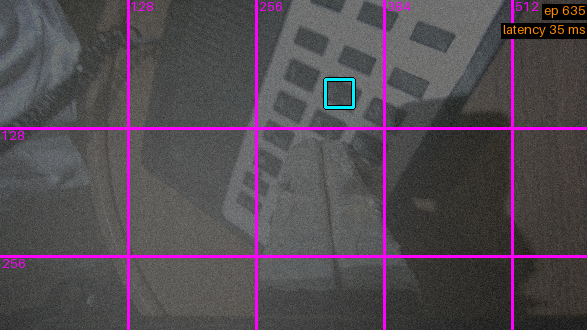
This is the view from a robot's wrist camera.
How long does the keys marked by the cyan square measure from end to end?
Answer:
0.5in
